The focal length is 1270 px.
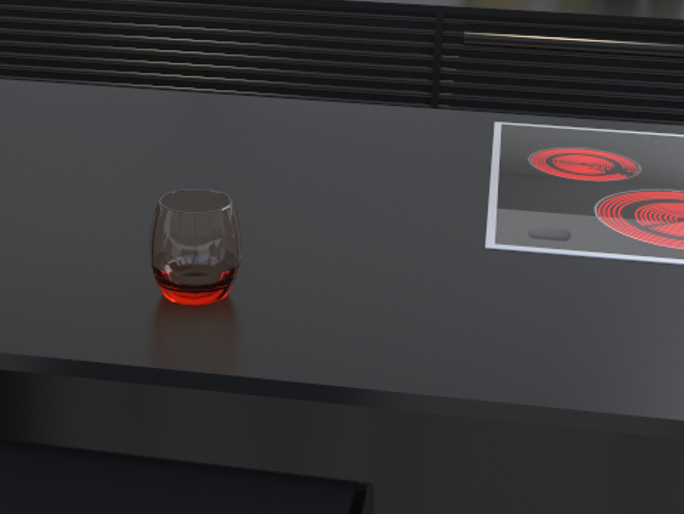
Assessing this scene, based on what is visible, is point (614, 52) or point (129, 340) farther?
point (614, 52)

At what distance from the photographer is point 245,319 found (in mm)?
1294

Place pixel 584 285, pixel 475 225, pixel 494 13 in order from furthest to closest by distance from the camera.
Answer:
pixel 494 13 → pixel 475 225 → pixel 584 285

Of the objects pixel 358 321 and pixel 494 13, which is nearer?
pixel 358 321

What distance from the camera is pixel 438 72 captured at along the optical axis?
3037 mm

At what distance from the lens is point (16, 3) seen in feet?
10.3

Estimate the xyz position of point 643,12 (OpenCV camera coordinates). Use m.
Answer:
(0.71, -0.58, 2.99)

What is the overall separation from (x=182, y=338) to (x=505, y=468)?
491 millimetres

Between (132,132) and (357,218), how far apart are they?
481 millimetres

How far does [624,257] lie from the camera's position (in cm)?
149

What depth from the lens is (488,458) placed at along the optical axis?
1.54 metres

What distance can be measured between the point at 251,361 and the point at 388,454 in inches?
15.9

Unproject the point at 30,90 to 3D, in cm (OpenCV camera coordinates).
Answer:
(-52, -28, 211)

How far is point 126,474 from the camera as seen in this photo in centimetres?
123

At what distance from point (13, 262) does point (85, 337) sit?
8.5 inches

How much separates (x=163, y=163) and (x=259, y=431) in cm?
42

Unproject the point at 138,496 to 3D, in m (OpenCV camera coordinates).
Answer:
(-0.19, 0.22, 1.20)

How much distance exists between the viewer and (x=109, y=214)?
5.14 ft

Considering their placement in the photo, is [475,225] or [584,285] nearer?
[584,285]

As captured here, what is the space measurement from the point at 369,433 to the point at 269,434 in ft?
0.41

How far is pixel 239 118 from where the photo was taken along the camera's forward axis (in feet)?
6.56

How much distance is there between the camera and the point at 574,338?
1.28 meters

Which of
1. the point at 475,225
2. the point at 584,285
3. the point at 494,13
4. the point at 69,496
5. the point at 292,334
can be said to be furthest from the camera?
the point at 494,13
